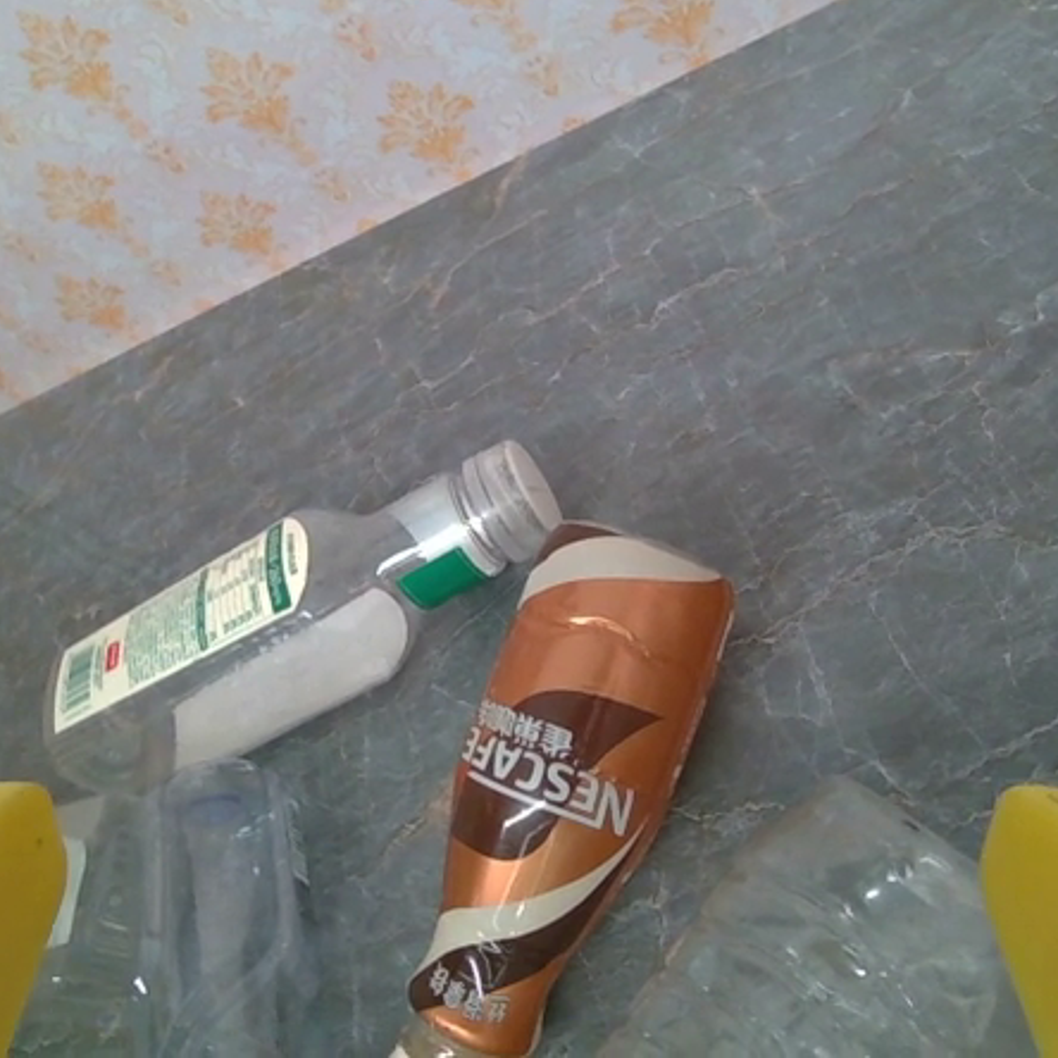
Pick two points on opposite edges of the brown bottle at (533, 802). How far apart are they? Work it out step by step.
Physical span ≈ 5.4 cm
Endpoints: (456, 773), (649, 846)
Span in the image = sqrt((649 - 456)^2 + (846 - 773)^2) = 206 px
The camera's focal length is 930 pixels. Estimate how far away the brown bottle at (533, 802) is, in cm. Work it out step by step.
Distance = focal length * physical span / span in the image = 930 * 5.4 / 206 = 24.4 cm
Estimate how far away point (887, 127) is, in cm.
36.3
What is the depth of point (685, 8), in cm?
43.7
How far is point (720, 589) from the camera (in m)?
0.252
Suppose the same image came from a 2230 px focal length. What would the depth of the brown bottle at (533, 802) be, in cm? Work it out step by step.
Distance = focal length * physical span / span in the image = 2230 * 5.4 / 206 = 58.5 cm
